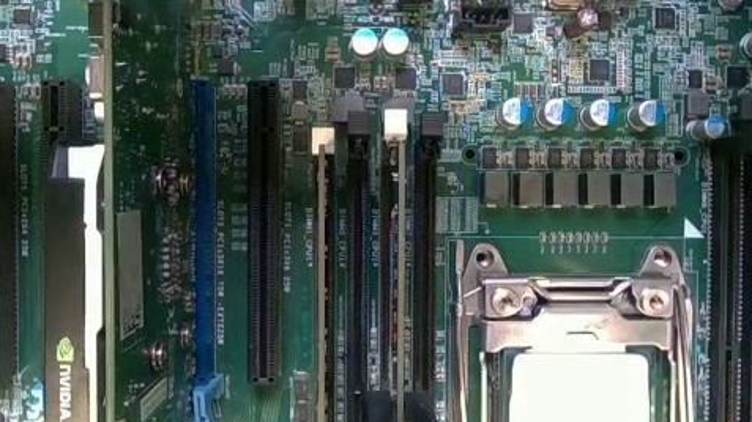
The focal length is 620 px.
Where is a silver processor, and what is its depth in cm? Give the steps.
Location: (579, 410)
Edge pixels: (508, 414), (648, 414)
Apparent size = 648 - 508 = 140 px
True size ≈ 4.3 cm
Depth = focal length · true size / apparent size = 620 · 4.3 / 140 = 19.0 cm
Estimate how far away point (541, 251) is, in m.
0.19
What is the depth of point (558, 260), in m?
0.19
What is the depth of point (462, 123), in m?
0.19
